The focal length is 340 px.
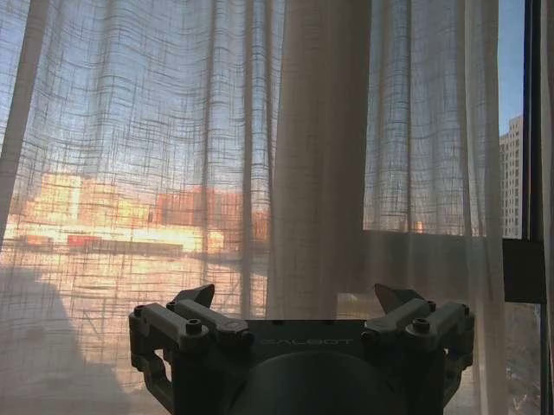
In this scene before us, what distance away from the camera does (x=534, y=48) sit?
102.9 centimetres

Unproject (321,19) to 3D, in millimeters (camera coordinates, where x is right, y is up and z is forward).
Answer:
(133, 594, 1046)

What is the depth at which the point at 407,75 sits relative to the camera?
3.435 ft

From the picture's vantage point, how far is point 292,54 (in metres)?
1.030

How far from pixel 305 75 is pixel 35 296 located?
0.995 meters

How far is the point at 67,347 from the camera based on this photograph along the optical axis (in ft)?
3.032

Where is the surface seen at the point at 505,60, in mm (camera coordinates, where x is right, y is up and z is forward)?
(699, 464, 1039)

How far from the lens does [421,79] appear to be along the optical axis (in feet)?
3.418

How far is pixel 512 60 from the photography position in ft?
3.282

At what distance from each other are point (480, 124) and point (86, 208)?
1190 mm

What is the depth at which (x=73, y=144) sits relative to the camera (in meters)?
0.982

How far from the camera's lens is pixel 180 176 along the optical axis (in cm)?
103.8

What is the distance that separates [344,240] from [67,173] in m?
0.826

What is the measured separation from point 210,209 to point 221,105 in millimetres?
317

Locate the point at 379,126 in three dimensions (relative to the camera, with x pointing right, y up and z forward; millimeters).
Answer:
(309, 260, 1041)

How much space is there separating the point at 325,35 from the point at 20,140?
0.944m

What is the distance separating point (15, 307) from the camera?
2.982ft

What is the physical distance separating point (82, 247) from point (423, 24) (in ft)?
4.011
